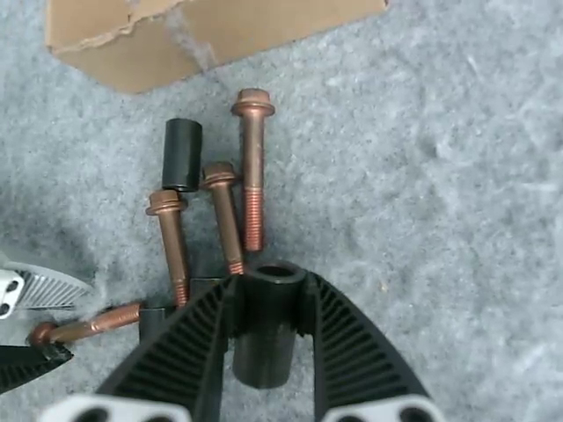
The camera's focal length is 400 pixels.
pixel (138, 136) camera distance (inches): 8.8
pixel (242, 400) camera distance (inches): 7.1
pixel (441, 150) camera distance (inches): 6.3
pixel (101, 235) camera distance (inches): 8.9
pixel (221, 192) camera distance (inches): 7.3
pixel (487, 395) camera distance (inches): 5.7
